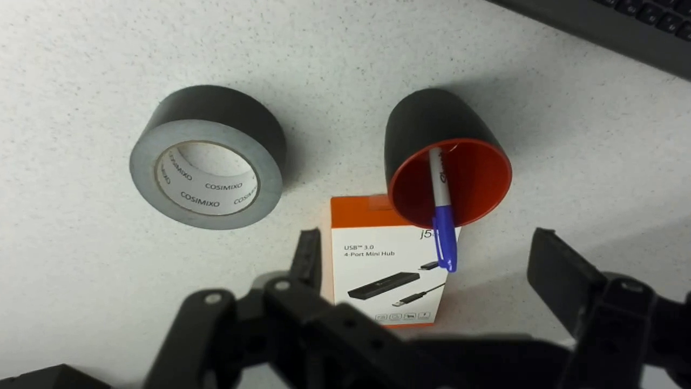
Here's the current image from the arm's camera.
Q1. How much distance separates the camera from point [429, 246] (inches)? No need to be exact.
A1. 16 in

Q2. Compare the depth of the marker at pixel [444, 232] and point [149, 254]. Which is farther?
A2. point [149, 254]

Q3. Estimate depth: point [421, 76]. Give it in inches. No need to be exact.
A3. 13 in

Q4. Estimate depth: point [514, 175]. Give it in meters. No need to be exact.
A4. 0.40 m

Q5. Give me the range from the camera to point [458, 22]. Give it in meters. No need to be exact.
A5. 0.29 m

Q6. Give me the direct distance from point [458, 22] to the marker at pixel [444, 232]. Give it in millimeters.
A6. 155 mm

